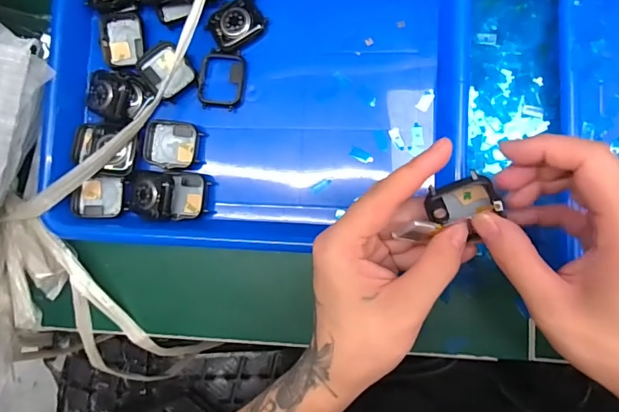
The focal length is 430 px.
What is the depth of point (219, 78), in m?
0.34
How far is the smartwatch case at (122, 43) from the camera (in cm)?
36.4
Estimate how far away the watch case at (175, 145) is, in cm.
35.0
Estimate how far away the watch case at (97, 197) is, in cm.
35.7
